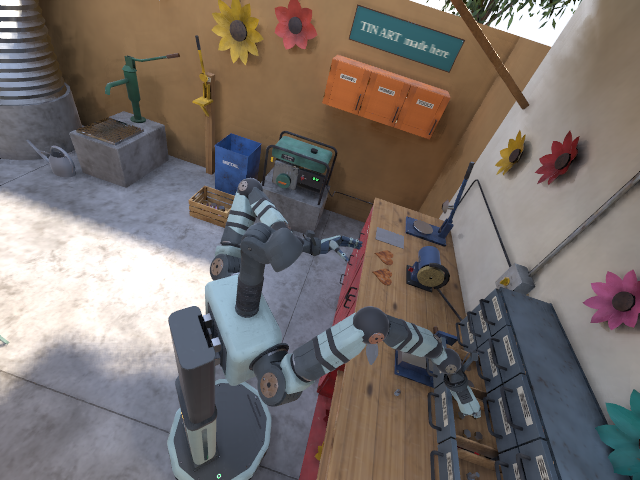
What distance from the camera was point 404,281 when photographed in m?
1.736

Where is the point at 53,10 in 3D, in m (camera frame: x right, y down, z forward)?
(-2.647, -2.280, 2.908)

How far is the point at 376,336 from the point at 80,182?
351.2cm

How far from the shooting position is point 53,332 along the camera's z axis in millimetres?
1914

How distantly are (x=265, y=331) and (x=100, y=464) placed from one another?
1519 mm

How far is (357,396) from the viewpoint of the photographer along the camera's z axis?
46.78 inches

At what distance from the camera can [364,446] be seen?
1.065 m

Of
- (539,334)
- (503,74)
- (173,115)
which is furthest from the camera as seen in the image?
(173,115)

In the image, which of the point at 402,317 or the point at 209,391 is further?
the point at 402,317

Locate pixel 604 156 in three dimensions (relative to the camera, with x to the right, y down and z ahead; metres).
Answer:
(1.073, -0.315, 1.104)

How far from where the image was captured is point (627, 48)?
1.173 m

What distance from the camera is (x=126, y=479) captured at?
1502mm

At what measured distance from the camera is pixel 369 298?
157.7 cm

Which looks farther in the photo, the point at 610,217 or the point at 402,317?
the point at 402,317

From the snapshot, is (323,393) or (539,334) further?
(323,393)

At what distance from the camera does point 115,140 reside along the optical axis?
284.8 centimetres

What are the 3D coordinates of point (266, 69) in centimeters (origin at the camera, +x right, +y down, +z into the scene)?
(-51.0, -162.5, 278.9)

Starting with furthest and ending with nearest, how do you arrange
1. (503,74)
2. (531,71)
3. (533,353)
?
1. (531,71)
2. (503,74)
3. (533,353)

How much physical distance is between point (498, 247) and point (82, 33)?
424.3 centimetres

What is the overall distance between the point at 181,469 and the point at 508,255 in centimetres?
190.0

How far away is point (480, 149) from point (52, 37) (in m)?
4.374

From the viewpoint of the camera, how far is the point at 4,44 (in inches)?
96.97

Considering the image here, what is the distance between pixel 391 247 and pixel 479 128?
136.0 centimetres
